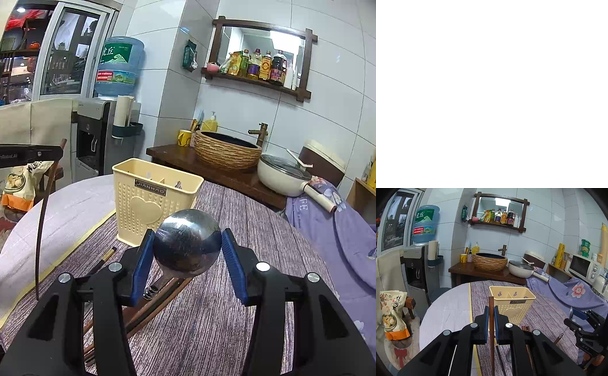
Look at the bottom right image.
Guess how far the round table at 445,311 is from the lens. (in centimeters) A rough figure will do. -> 34 cm
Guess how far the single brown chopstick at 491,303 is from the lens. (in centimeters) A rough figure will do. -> 11 cm
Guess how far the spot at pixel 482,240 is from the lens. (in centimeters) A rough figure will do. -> 109 cm
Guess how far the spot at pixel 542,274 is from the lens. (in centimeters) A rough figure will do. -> 79 cm
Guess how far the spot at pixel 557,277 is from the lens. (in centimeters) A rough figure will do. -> 110 cm
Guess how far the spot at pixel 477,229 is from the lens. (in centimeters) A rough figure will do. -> 102 cm
